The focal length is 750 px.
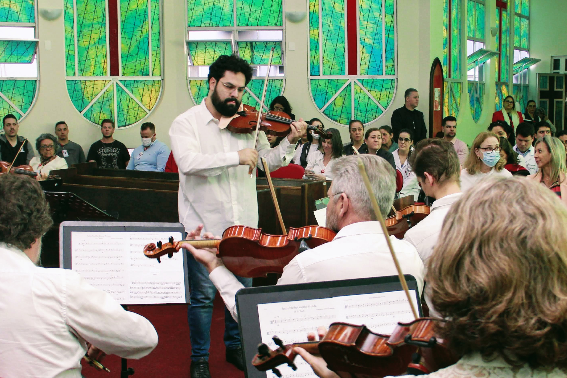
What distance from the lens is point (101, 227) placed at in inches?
111

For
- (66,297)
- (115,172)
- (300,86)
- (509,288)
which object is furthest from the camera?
(300,86)

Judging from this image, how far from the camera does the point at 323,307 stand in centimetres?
200

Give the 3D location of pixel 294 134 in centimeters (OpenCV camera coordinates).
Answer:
(6, -29, 402)

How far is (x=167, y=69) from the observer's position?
10.2 meters

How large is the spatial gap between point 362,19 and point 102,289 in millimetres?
8463

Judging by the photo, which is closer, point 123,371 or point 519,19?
point 123,371

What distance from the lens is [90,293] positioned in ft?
6.30

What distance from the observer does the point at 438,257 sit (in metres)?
1.19

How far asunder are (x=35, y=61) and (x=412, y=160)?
7.28 metres

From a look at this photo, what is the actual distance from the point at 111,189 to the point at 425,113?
5.67 m

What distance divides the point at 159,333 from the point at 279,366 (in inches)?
111

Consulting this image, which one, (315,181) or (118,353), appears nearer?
(118,353)

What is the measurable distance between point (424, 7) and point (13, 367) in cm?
935

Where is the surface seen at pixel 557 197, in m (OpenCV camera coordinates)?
(0.46, 0.01, 1.24)

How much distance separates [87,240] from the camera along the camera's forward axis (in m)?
2.79

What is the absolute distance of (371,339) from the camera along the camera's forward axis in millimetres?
1493

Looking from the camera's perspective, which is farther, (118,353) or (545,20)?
(545,20)

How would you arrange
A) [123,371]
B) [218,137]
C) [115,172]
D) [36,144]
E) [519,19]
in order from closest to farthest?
[123,371]
[218,137]
[115,172]
[36,144]
[519,19]

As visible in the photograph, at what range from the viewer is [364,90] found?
10499mm

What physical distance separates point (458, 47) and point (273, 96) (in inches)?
130

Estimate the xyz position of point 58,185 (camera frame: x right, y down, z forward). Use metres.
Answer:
(-1.78, -0.02, 6.06)

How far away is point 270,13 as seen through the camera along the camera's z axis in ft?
33.8
